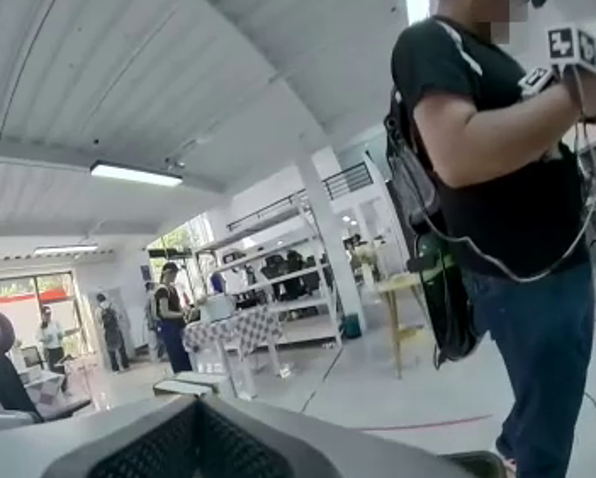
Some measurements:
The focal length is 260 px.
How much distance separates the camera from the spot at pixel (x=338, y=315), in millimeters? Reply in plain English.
The spot at pixel (x=338, y=315) sits 3523 mm from the camera.
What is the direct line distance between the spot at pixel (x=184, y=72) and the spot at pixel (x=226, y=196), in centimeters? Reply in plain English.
From the spot at pixel (x=184, y=72) to the spot at pixel (x=226, y=196) it is 244.3 cm.
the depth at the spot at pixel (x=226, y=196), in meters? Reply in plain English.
The distance from the camera to the spot at pixel (x=226, y=196) is 4.173 m.
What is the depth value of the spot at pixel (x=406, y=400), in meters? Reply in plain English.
The distance between the lens and the spot at pixel (x=406, y=400) is 1.603 m.
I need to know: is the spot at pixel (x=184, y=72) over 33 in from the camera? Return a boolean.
True
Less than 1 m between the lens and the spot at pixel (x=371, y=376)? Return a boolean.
False
